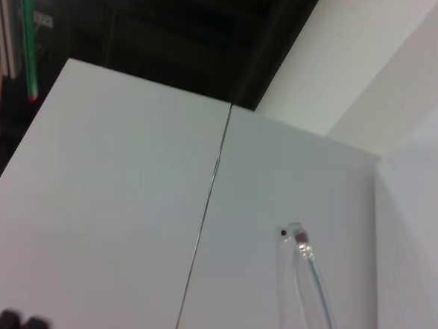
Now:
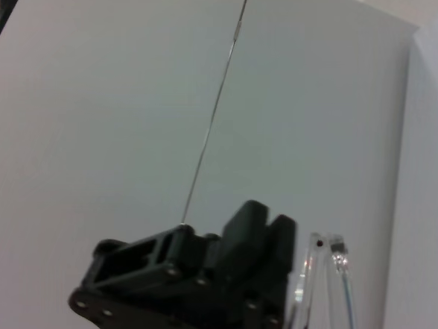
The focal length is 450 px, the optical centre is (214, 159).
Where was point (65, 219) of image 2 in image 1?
out of view
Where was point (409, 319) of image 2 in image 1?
out of view
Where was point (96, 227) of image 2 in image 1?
out of view
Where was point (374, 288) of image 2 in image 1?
out of view
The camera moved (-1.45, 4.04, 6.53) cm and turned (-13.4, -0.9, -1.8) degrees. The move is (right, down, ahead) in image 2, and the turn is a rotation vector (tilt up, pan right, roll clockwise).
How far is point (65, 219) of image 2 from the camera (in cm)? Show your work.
Same point in image 1: out of view, so can't triangulate
Depth ~ 58.8 cm
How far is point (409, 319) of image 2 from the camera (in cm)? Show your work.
Same point in image 1: out of view, so can't triangulate
Depth ~ 56.7 cm
